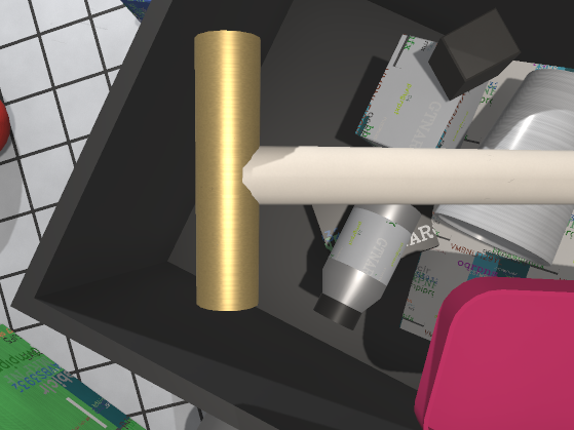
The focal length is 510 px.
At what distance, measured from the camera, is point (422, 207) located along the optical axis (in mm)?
369

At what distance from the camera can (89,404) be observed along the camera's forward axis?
0.44m

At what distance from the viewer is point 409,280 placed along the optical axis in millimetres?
441

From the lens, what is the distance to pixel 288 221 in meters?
0.45

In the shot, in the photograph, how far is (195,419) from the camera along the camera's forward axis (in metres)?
0.46

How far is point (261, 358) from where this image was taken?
317 millimetres

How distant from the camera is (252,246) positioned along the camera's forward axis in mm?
208

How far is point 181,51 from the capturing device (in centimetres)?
27.1

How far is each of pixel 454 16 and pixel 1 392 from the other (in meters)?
0.46

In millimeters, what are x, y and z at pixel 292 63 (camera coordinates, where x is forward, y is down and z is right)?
(449, -133, 4)

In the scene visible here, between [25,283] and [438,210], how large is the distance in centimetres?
22.4

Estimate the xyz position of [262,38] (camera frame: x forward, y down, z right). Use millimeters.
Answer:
(411, -141, -20)

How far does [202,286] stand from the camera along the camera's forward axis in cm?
20.8

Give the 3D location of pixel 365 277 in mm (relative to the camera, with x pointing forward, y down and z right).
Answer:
(323, 40, 49)
